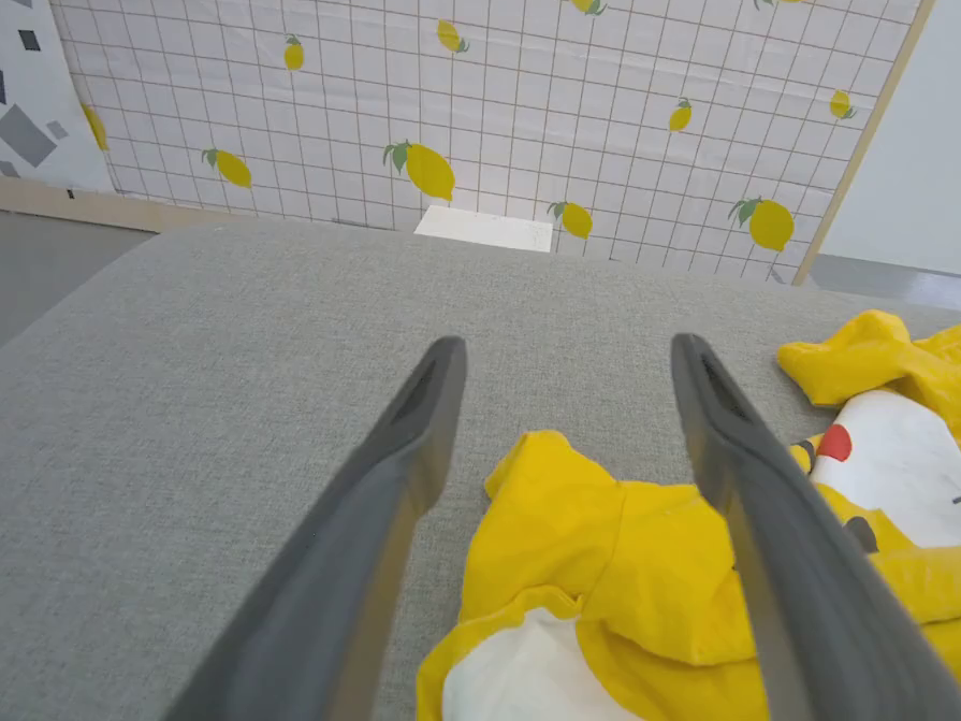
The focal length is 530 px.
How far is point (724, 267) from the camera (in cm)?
94.8
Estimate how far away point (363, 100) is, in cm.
81.3
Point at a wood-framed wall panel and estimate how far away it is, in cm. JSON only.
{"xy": [506, 76], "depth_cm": 78.2}
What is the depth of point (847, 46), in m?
0.734
